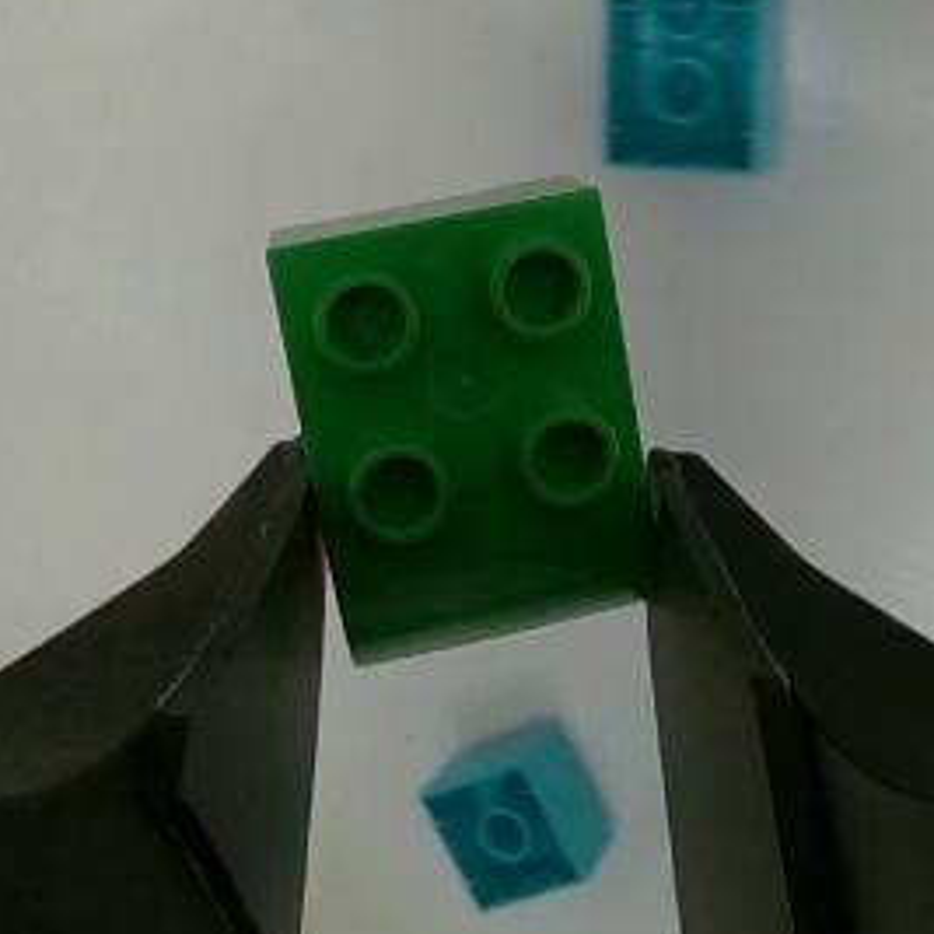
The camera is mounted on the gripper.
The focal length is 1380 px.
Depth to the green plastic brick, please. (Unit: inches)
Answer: 5.3 inches.
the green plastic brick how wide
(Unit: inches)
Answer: 1.3 inches.
